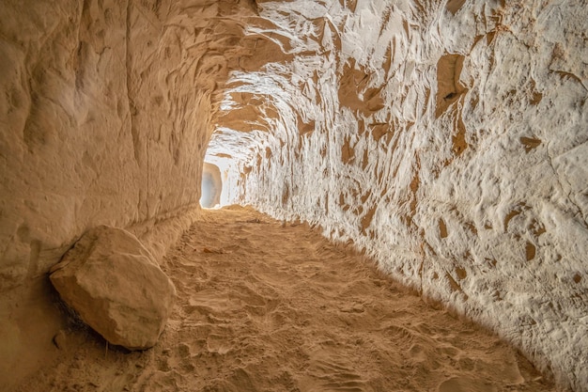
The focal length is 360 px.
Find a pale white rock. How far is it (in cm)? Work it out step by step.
Pixel: (116, 287)
Edges: (75, 244), (159, 336)
Size in pixels = √((159 − 75)² + (336 − 244)²) = 125 px
True size ≈ 61.0 cm
Distance from the camera = focal length × true size / size in pixels = 360 × 61.0 / 125 = 175.7 cm
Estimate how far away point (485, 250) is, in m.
1.930
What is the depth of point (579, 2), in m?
1.728
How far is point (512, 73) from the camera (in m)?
1.884
